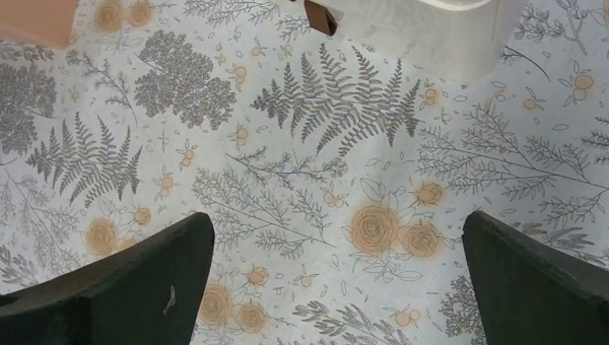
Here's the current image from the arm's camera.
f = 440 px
Of the surface at [167, 31] and the surface at [510, 58], the camera is farther from the surface at [167, 31].
The distance between the lens and the surface at [363, 58] is 15.2 inches.
A straight line from the surface at [510, 58] to the surface at [363, 58] would be 4.8 inches long.
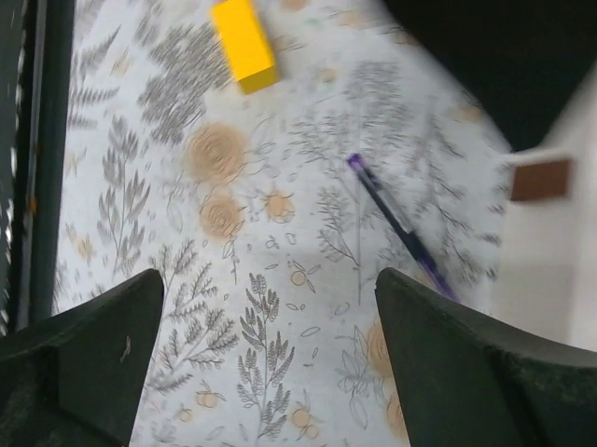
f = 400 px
Of the surface at [294, 155] and the surface at [437, 387], the camera is farther from the surface at [294, 155].
The distance between the lens and the surface at [77, 81] is 10.7 inches.
A straight line from the surface at [294, 155] to the surface at [578, 157] would be 6.8 inches long.
